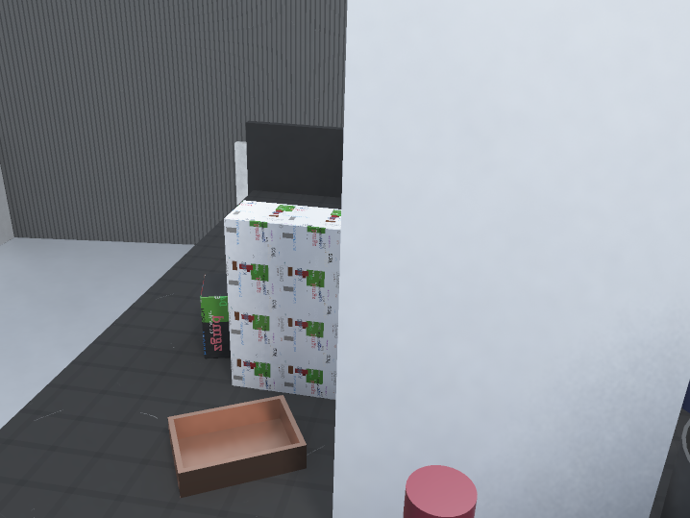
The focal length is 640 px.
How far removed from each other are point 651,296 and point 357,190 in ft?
0.628

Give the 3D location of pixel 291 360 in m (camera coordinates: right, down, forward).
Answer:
(-0.058, 0.111, 0.696)

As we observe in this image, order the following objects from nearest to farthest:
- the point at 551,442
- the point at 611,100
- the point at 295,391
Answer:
the point at 611,100
the point at 551,442
the point at 295,391

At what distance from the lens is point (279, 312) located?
2.216 feet

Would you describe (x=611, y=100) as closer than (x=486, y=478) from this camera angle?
Yes

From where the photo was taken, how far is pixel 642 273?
1.248 feet

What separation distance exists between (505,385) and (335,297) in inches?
10.20

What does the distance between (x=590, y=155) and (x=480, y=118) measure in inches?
2.60

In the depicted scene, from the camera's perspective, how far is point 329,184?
1.366m

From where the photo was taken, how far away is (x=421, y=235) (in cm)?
40.1

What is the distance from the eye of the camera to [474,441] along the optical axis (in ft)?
1.485

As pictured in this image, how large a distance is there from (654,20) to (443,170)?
13.5cm

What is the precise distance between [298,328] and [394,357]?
0.253 meters

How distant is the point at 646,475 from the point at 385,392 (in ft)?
0.615

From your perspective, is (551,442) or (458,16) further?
(551,442)

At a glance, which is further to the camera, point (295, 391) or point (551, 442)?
point (295, 391)

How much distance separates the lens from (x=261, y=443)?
63.2 centimetres

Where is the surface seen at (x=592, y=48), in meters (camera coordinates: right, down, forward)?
(0.133, -0.113, 0.339)

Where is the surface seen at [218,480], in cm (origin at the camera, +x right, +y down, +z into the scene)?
(-11.4, 19.9, 57.4)

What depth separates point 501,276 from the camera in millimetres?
400

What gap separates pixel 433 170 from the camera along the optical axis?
38.3 cm

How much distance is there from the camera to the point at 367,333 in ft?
1.433

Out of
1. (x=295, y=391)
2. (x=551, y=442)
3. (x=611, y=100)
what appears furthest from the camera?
(x=295, y=391)
